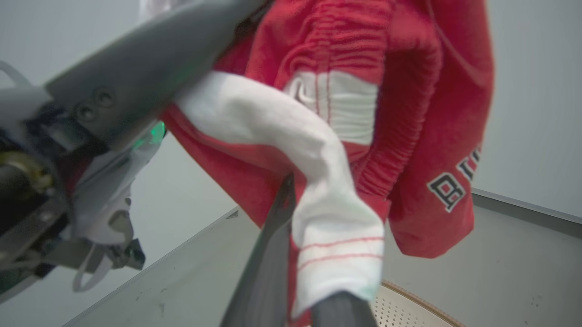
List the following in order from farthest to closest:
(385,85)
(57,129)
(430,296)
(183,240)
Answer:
(183,240)
(430,296)
(385,85)
(57,129)

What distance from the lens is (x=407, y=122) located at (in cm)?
8.3

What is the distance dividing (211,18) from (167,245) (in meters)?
0.745

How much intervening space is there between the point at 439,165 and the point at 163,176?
0.706m

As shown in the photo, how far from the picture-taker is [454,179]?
9.9 cm

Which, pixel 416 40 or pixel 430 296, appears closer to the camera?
pixel 416 40

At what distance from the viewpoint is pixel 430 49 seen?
69mm

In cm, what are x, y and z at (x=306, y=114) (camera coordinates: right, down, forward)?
(0.6, -1.6, 7.4)

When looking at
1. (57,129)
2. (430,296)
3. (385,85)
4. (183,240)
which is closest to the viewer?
(57,129)

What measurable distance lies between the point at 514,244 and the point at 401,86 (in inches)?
31.48

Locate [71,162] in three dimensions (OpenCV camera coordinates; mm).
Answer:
(-66, 0, 66)

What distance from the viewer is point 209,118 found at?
7.7 centimetres

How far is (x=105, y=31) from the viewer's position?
0.465 meters

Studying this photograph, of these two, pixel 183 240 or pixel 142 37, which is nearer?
pixel 142 37

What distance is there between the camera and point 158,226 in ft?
2.214

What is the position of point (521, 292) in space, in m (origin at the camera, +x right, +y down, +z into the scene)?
(0.532, 0.299, 0.478)

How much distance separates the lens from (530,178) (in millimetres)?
554

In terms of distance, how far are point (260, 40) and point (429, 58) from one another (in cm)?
5.5

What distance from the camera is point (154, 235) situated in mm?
669

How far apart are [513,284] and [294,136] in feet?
2.418

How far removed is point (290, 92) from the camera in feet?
0.247

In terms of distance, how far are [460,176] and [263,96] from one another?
94 mm

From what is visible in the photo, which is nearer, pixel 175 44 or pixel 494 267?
pixel 175 44
